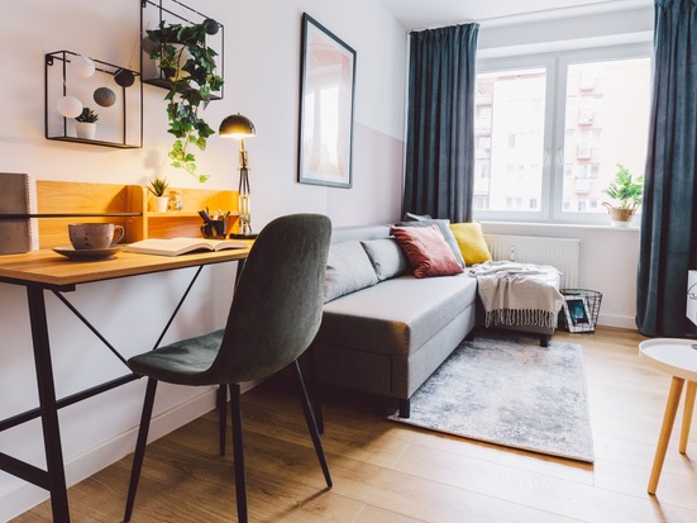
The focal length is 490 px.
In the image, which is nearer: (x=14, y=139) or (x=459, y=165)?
(x=14, y=139)

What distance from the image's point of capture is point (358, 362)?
7.17 ft

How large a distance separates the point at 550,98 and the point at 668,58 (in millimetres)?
910

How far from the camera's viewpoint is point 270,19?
2530 millimetres

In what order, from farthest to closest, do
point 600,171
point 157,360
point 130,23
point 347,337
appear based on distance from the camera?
point 600,171, point 347,337, point 130,23, point 157,360

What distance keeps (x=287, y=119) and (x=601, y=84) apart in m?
2.84

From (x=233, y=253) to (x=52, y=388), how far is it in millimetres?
623

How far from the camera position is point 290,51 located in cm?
272

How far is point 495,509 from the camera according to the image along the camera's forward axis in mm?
1527

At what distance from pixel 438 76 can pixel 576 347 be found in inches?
101

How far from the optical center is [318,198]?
3.12m

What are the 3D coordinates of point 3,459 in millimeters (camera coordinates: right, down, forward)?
(-814, 468, 1211)

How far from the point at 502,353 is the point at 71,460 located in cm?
238

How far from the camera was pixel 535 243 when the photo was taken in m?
4.00

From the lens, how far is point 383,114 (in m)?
4.06

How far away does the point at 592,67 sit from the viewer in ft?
13.1

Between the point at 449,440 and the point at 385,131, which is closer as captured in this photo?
the point at 449,440

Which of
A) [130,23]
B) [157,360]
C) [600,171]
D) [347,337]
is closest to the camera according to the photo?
[157,360]

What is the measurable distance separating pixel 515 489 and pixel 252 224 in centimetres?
166

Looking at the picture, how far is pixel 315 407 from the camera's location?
2.17m

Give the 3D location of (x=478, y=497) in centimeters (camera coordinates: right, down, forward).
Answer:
(44, 79, 160)

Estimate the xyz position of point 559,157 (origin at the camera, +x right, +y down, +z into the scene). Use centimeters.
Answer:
(183, -90, 410)
